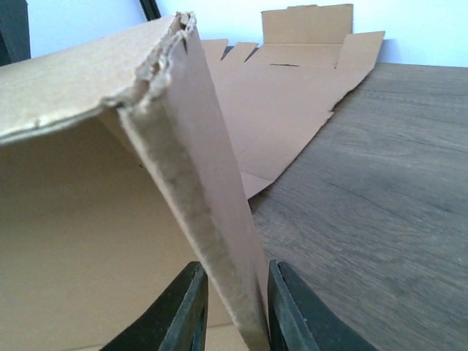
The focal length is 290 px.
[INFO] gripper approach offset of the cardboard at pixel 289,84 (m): 0.377
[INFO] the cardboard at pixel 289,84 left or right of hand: right
